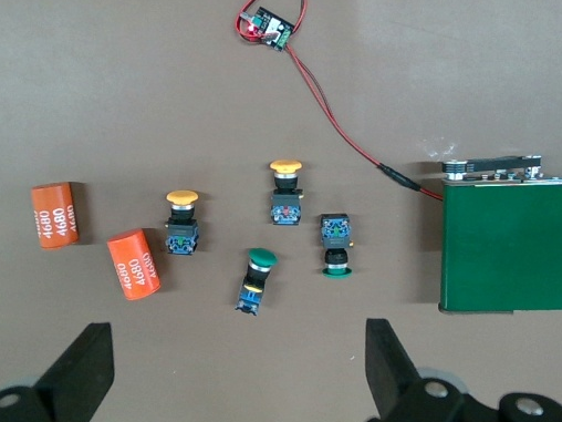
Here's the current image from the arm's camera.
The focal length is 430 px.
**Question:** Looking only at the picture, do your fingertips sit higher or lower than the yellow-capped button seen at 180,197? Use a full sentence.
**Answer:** The fingertips are lower in the picture.

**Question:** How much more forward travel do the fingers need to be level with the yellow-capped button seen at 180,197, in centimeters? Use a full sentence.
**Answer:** The along-axis distance from the fingertips to the yellow-capped button seen at 180,197 works out to 37.4 centimeters.

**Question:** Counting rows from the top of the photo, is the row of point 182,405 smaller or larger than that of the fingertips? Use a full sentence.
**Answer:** The row number is larger for point 182,405.

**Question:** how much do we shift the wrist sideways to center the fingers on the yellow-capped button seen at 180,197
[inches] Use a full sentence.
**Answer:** Measured left/right from the fingertips, the yellow-capped button seen at 180,197 sits 4.0 inches left.

